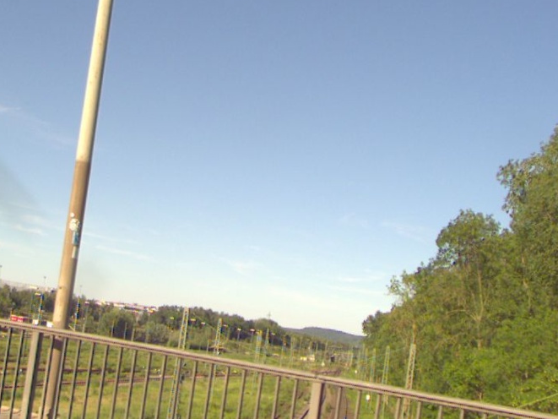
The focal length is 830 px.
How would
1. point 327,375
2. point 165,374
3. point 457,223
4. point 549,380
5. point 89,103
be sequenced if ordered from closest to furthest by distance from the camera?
1. point 327,375
2. point 165,374
3. point 89,103
4. point 549,380
5. point 457,223

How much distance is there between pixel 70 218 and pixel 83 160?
504 mm

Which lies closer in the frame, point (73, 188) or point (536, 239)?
point (73, 188)

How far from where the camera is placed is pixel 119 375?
20.5 ft

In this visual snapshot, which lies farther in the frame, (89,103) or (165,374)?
(89,103)

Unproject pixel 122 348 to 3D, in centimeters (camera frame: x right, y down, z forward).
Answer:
(-122, 104, 634)

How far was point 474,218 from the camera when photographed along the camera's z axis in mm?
82092

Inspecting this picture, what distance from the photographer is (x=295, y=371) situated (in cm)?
570

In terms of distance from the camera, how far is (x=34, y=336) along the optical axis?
21.7 feet

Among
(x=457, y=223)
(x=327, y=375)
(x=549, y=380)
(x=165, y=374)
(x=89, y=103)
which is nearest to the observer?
(x=327, y=375)

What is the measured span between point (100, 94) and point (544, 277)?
261ft

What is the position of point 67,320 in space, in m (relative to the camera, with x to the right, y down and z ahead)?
(-1.83, 0.92, 7.00)

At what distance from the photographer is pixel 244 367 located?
5.87 meters

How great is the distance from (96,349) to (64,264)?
0.94m

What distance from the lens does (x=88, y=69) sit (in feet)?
23.8

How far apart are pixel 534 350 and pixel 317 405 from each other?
4557cm

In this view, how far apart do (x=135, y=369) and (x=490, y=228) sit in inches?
2985

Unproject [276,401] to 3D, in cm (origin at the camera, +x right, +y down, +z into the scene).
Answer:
(-2, 129, 574)

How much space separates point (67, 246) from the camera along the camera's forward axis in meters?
7.04

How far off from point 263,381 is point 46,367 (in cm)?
202

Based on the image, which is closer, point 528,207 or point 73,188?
point 73,188

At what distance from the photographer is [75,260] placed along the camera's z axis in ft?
23.1

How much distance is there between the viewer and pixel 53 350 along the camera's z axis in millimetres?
6788
